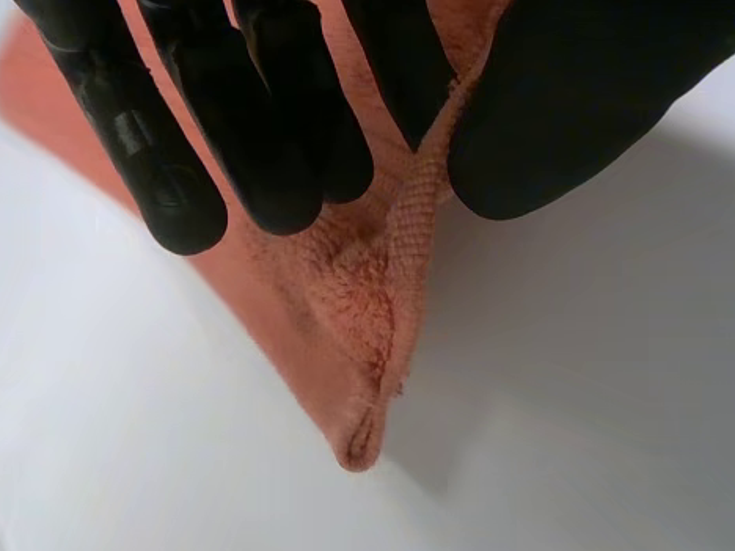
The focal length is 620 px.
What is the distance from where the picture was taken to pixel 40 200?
318 millimetres

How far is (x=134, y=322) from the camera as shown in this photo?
0.794ft

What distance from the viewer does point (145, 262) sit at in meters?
0.25

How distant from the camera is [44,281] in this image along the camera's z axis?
29.3 centimetres

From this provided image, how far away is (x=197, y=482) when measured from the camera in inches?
8.01

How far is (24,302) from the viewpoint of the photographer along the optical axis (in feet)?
0.98

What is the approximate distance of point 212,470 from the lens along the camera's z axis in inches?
7.93

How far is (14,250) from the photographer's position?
1.050 ft
